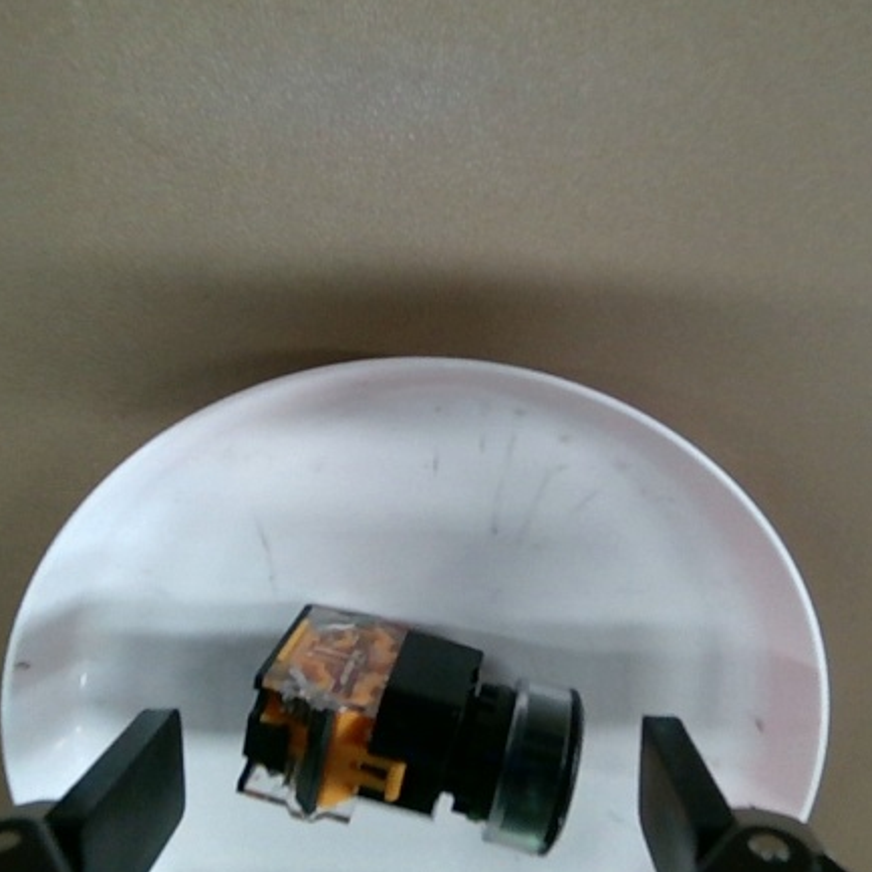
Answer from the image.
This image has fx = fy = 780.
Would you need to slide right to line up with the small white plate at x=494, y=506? Yes
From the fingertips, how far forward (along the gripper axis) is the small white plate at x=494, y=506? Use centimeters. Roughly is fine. Approx. 2 centimeters
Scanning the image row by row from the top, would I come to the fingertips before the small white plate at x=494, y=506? No
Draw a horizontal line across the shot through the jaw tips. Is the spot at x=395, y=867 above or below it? Below
